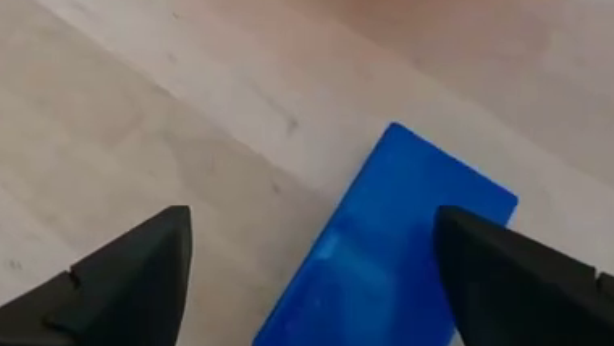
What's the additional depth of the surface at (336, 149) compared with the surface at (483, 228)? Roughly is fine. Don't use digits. Two inches
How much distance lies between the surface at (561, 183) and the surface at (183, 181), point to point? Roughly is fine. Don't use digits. Four inches
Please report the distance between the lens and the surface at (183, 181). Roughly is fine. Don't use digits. Five inches
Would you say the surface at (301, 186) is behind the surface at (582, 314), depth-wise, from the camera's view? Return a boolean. True
